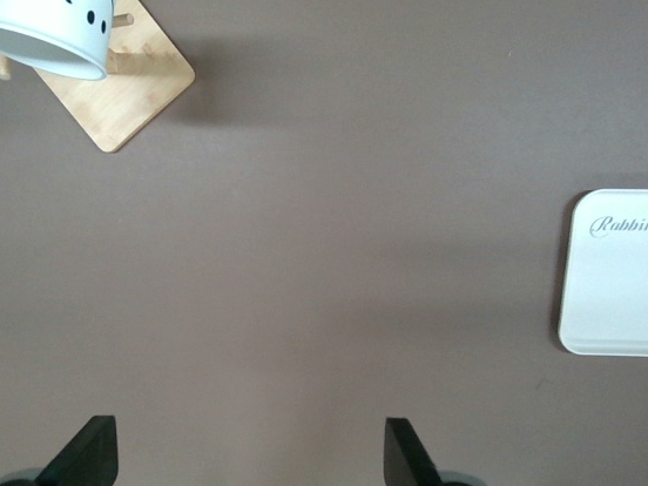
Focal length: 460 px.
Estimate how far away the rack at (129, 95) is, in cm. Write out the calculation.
Real size ≈ 16.2 cm
Edge pixels: (68, 111), (161, 29)
Size in the image = √((161 − 68)² + (111 − 29)²) = 124 px
Distance from the camera = focal length × real size ÷ size in the image = 460 × 16.2 ÷ 124 = 60.1 cm
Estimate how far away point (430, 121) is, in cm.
57.8
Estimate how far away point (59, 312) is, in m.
0.653
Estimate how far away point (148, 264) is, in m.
0.632
